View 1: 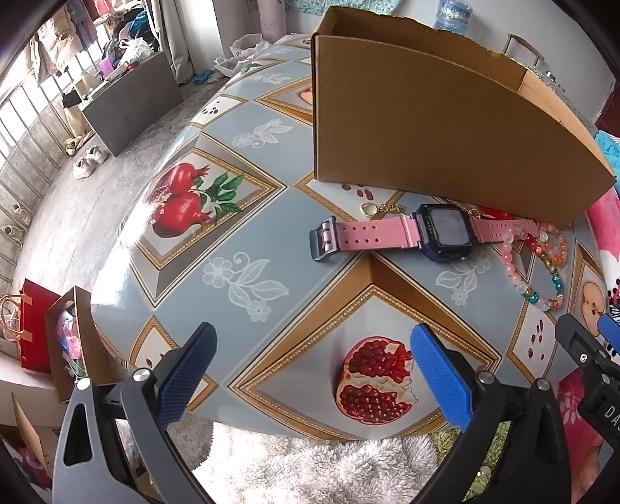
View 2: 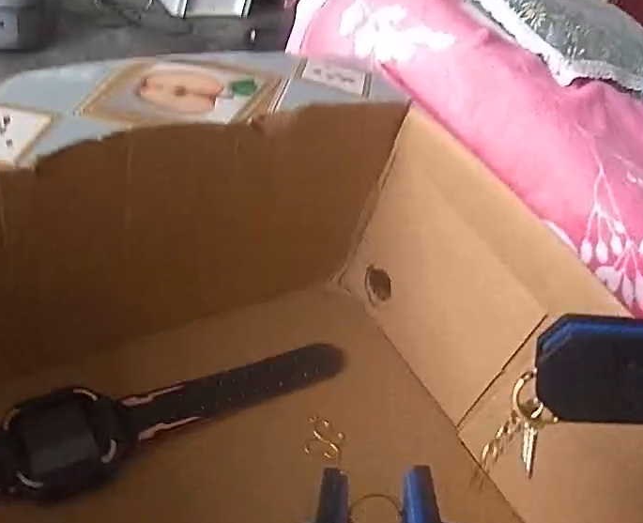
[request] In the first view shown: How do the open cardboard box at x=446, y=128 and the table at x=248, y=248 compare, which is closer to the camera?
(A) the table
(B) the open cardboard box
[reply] (B)
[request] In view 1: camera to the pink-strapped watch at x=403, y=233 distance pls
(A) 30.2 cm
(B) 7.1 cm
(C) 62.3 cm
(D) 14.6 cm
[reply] (D)
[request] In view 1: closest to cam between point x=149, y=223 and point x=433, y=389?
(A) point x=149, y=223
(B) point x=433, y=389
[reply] (B)
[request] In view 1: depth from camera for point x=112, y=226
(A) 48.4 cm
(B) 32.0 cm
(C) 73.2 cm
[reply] (C)
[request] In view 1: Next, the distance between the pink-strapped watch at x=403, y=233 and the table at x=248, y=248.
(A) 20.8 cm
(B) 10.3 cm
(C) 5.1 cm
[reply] (B)
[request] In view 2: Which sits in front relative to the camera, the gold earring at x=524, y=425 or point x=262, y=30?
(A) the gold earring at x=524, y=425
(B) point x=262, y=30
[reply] (A)
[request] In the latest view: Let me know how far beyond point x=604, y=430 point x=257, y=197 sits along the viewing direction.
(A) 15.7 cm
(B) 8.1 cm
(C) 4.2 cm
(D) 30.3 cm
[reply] (C)
